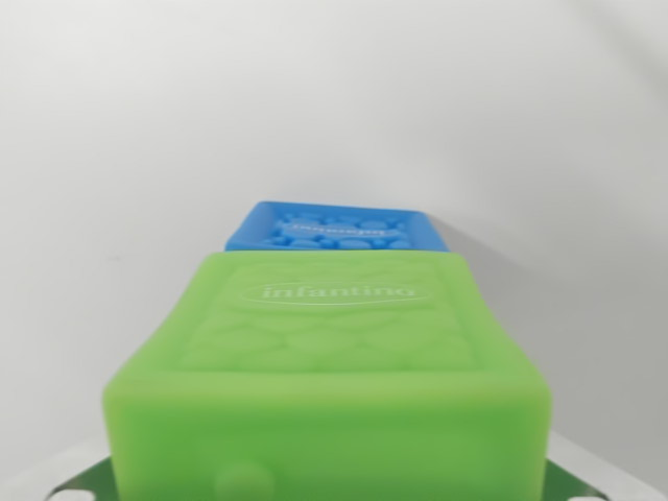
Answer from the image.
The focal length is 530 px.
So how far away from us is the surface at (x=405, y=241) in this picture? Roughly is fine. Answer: 14 centimetres
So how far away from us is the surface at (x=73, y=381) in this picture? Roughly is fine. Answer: 18 centimetres
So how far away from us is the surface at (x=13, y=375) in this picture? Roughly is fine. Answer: 18 centimetres
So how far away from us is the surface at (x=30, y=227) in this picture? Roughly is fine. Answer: 17 centimetres
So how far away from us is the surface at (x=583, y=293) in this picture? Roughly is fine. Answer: 18 centimetres
